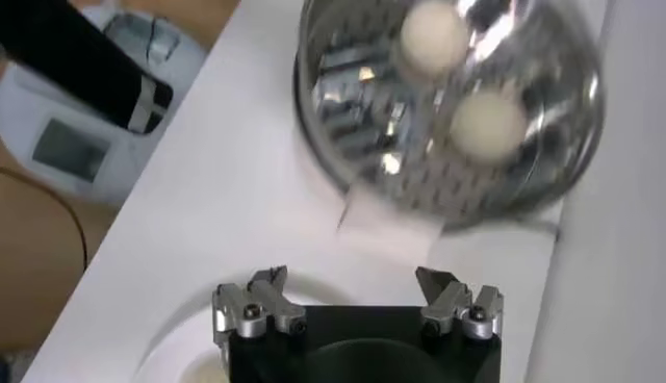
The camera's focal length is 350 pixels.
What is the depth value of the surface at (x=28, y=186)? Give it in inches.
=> 40.8 inches
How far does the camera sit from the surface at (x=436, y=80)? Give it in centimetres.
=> 37.2 centimetres
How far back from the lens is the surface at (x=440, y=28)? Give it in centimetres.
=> 35.0 centimetres
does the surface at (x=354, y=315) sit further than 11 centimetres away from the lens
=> Yes
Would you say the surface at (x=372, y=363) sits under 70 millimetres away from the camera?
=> No
